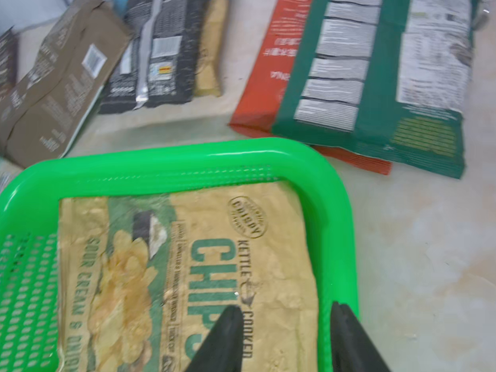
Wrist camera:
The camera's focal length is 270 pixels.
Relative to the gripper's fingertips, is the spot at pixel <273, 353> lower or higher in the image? In the image, the spot at pixel <273, 353> appears lower than the gripper's fingertips.
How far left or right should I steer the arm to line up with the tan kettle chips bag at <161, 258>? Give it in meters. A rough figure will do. Roughly 0.14 m to the left.
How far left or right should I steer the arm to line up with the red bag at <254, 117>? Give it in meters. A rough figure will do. Roughly 0.04 m to the left.
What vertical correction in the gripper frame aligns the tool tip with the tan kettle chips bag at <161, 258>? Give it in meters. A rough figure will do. You'd move 0.13 m down.
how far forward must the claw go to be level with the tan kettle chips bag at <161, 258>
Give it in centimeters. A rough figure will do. Looks like 15 cm.
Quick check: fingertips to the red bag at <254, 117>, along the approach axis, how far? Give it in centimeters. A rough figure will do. That'd be 24 cm.
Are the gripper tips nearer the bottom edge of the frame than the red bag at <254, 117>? Yes.
